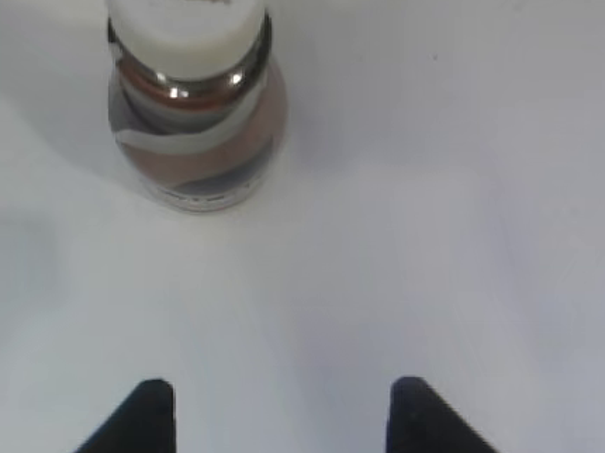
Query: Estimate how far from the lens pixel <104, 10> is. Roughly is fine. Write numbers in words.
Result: Twelve inches.
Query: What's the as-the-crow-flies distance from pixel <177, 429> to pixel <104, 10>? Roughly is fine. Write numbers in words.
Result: Seven inches.
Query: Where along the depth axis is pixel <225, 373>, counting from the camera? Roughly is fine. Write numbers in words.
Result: Eleven inches.
